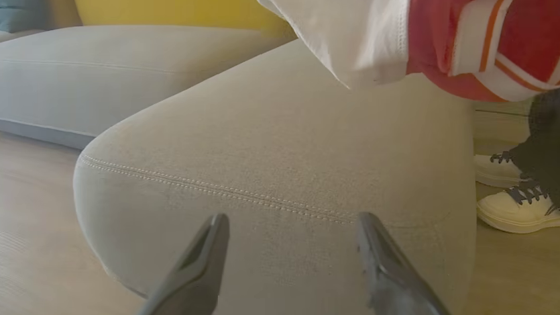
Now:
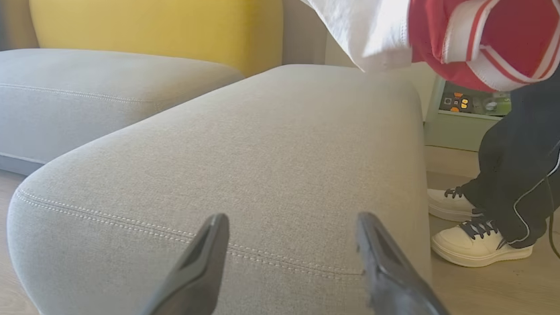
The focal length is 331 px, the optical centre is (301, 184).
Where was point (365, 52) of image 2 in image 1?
moved
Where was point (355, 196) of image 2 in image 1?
[400, 153]
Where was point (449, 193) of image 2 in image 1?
[495, 158]
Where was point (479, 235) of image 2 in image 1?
[527, 200]
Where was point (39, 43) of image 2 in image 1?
[82, 20]
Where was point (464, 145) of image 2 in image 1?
[514, 109]
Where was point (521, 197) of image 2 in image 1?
out of view
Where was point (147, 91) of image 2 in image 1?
[188, 61]
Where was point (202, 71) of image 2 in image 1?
[239, 40]
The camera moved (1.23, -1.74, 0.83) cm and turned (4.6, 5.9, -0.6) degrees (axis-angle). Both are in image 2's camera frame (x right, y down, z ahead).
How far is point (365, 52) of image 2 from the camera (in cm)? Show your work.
In image 1: it moved, so can't triangulate
Depth ≈ 27.1 cm
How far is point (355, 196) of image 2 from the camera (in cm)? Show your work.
In image 1: (400, 153)
Lens distortion: small
Without the rotation = (400, 153) rotated by (-4.6, -5.9, 0.6) degrees = (364, 181)
Shift in y = 181 − 196 = -15 px
Pixels from centre = 181 − 184 = -3 px
Depth = (focal length × move down − pixels from centre × move ahead) / shift = (331 × (-1.74) − (-3) × 0.83) / (-15) = (-575.94 − (-2.49)) / (-15) = -573.45 / (-15) = 38.2 cm
